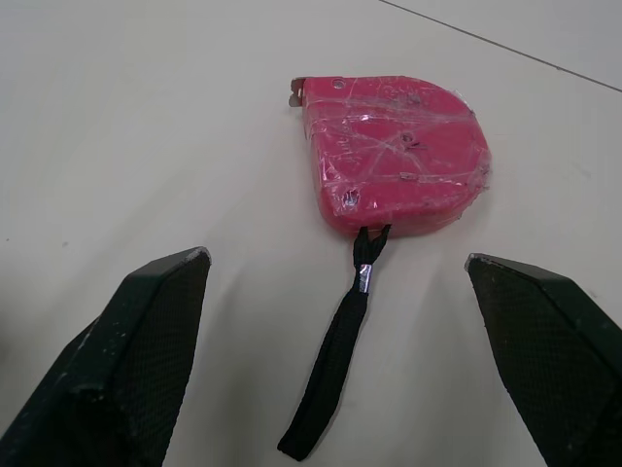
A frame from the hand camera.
can see the black strap = Yes.
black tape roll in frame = No.
